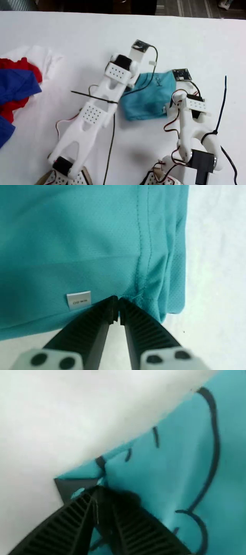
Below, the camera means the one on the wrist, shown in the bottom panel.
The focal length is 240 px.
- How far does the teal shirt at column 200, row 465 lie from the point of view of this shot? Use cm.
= 11.6
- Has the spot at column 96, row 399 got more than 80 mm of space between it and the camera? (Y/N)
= Y
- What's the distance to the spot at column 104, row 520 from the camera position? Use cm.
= 11.8
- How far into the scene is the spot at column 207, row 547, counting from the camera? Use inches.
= 5.1
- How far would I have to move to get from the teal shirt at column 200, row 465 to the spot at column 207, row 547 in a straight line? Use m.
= 0.047
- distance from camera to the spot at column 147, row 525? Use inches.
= 3.9
